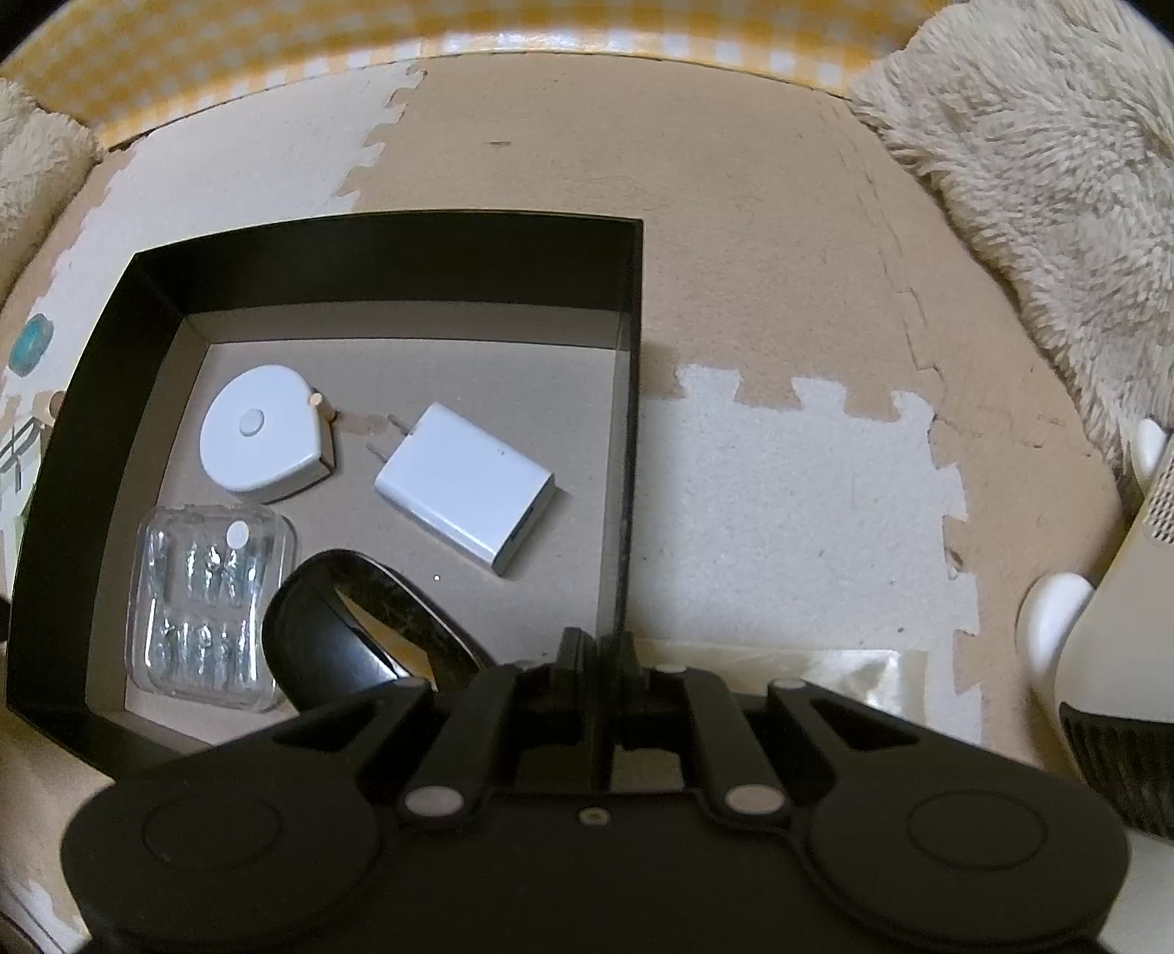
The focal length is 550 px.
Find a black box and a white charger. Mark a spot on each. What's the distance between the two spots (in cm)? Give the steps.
Black box: at (382, 257), depth: about 15.7 cm
White charger: at (467, 489), depth: about 15.8 cm
Gap across the image: about 8.4 cm
Depth gap = 15.8 - 15.7 = 0.1 cm
Straight-line distance = sqrt(gap across the image^2 + depth gap^2) = sqrt(8.4^2 + 0.1^2) = 8.4 cm
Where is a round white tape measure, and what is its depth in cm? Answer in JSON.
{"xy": [261, 434], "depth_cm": 16.7}
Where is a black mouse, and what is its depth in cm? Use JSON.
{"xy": [353, 632], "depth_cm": 13.7}
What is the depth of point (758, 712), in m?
0.081
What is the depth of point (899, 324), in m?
0.220
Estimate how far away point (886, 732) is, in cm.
6.6
